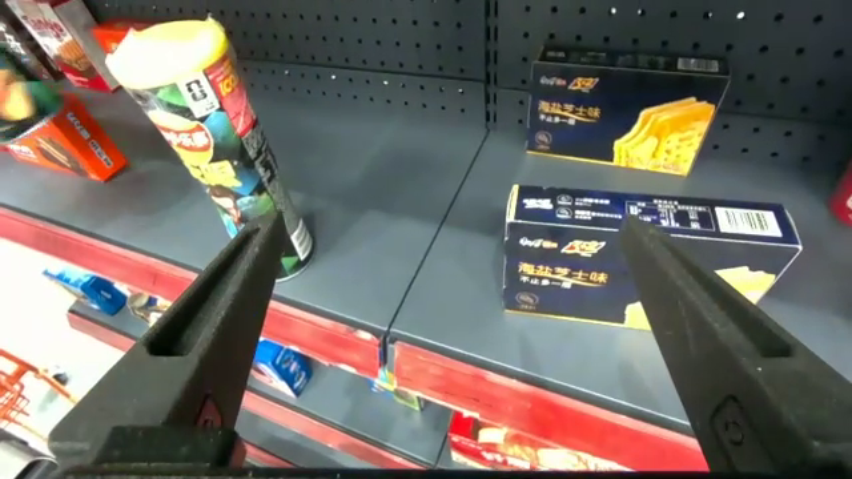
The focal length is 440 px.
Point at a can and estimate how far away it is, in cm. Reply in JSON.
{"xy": [173, 60], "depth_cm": 25.2}
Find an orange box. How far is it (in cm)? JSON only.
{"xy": [67, 145], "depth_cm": 49.9}
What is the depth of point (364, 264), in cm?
40.1
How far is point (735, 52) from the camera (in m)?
0.371
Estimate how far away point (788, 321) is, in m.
0.322
